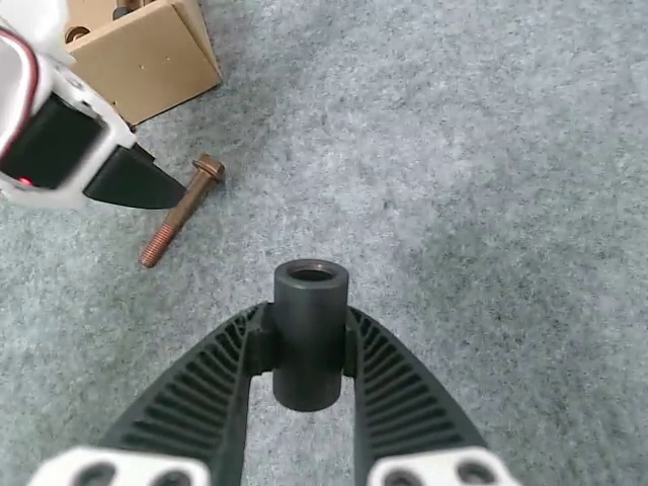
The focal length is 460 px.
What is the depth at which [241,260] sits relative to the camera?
0.845 feet

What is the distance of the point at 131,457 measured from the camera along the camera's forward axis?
74 millimetres

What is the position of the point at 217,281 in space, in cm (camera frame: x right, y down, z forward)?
(-6.6, 2.2, 25.6)

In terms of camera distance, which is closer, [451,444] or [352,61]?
[451,444]

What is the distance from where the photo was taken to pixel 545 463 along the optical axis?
19.1 cm

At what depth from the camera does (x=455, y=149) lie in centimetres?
25.4

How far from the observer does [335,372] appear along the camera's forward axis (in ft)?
0.411

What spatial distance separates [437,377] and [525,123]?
0.145 metres

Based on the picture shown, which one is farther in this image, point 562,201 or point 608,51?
point 608,51

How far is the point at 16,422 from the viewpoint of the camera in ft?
0.822

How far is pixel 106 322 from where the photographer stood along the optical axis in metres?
0.262

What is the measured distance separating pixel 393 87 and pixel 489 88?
2.20 inches

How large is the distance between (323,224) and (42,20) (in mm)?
152

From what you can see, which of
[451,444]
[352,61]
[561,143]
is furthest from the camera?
[352,61]

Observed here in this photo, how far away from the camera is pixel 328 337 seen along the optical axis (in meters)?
0.120

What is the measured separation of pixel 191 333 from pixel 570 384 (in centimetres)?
18.7

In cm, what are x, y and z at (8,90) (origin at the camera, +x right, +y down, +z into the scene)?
(-11.0, -5.2, 15.4)

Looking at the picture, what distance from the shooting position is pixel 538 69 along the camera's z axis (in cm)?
26.2

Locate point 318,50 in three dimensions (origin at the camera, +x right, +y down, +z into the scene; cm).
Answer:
(-1.0, -12.8, 30.4)

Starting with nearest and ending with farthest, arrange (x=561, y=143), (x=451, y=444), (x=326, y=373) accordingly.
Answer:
1. (x=451, y=444)
2. (x=326, y=373)
3. (x=561, y=143)

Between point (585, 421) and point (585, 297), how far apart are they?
0.055m

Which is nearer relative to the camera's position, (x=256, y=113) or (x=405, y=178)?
(x=405, y=178)

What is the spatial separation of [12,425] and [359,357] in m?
0.242
